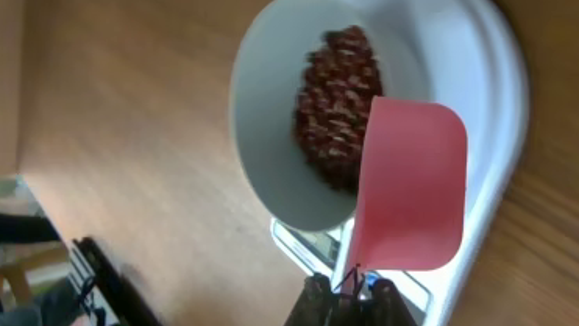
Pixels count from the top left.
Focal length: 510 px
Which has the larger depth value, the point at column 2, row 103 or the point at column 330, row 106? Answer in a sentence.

It's the point at column 2, row 103.

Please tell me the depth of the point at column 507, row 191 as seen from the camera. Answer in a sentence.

Its depth is about 25.8 cm.

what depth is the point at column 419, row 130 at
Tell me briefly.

Roughly 11.0 cm from the viewpoint.

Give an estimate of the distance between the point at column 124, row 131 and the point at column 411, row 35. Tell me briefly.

46.7 cm or so.

